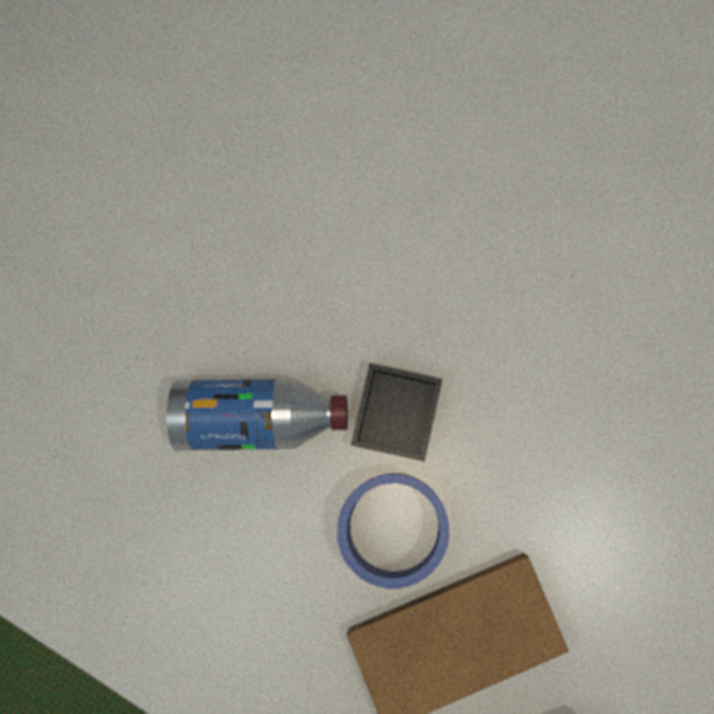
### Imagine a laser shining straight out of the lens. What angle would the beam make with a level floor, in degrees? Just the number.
82

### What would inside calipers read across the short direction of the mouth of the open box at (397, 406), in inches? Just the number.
2

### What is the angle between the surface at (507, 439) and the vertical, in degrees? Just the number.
90

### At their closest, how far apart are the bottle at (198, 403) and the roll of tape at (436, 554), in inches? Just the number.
2

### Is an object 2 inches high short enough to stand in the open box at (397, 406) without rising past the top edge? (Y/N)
N

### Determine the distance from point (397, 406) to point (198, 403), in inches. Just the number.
7

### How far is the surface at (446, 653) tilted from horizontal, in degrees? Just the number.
0

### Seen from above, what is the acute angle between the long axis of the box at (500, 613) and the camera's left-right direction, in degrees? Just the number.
22

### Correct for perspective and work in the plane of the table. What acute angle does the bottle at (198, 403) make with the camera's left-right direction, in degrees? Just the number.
1

